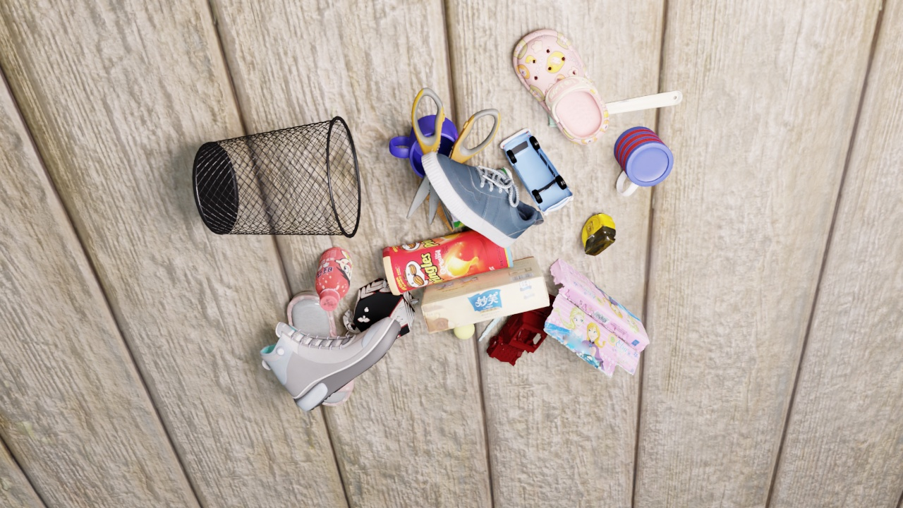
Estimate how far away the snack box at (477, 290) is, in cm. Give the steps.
Edges: (421, 312), (545, 281)
Actual size across the view ≈ 22.1 cm
Size in the image = √((545 − 421)² + (312 − 281)²) = 128 px
Focal length ≈ 650 px
Depth = focal length × actual size / size in the image = 650 × 22.1 / 128 = 112.2 cm
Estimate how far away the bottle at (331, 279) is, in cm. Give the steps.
Edges: (337, 246), (327, 311)
Actual size across the view ≈ 11.2 cm
Size in the image = √((337 − 327)² + (311 − 246)²) = 66 px
Depth = focal length × actual size / size in the image = 650 × 11.2 / 66 = 110.3 cm
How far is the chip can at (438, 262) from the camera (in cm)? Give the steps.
Edges: (387, 279), (510, 249)
Actual size across the view ≈ 22.0 cm
Size in the image = √((510 − 387)² + (279 − 249)²) = 127 px
Depth = focal length × actual size / size in the image = 650 × 22.0 / 127 = 112.6 cm
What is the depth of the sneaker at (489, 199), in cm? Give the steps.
Edges: (431, 151), (510, 245)
Actual size across the view ≈ 18.3 cm
Size in the image = √((510 − 431)² + (245 − 151)²) = 123 px
Depth = focal length × actual size / size in the image = 650 × 18.3 / 123 = 96.7 cm
